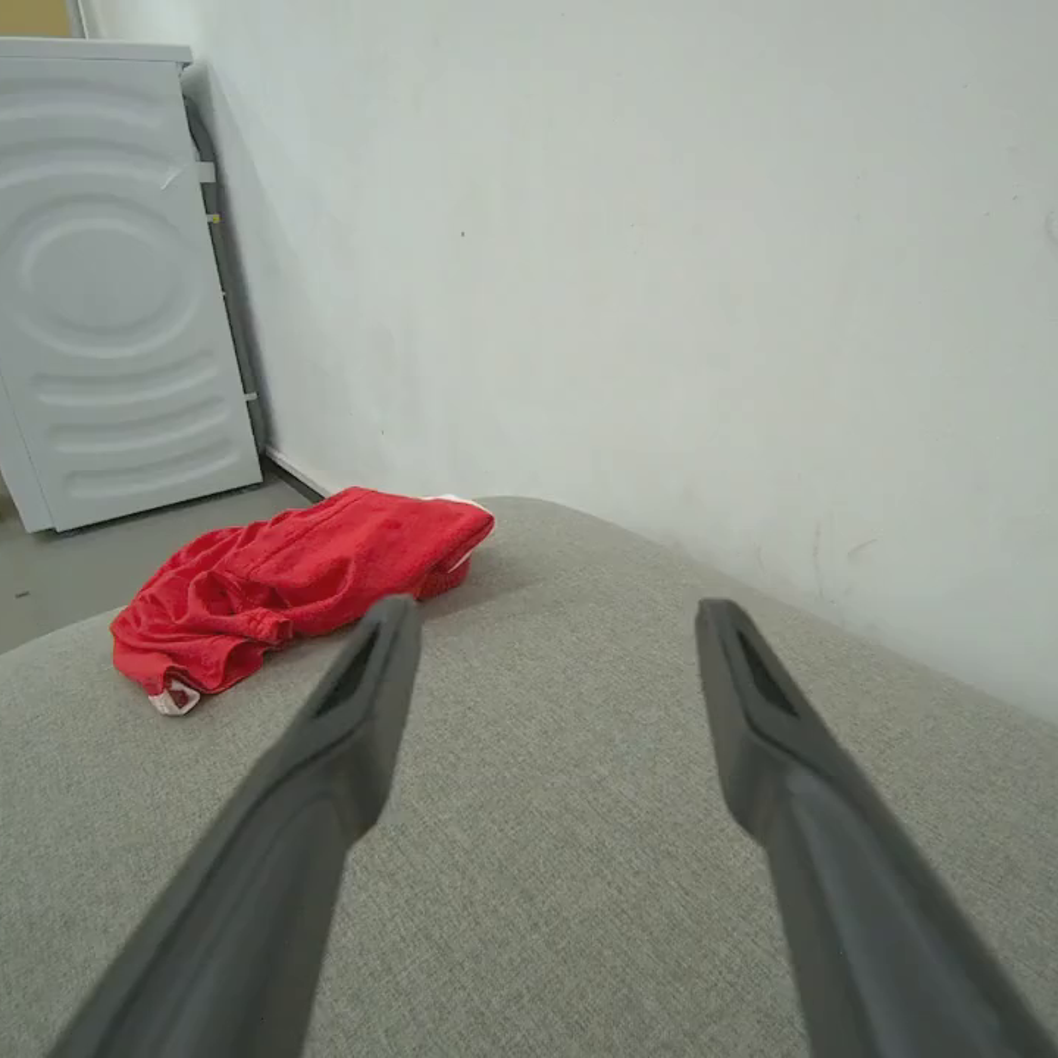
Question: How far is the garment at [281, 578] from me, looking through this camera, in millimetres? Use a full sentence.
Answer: The camera is separated from the garment at [281, 578] by 421 millimetres.

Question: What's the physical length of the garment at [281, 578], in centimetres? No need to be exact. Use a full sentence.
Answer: The estimate for the length of the garment at [281, 578] is 22 centimetres.

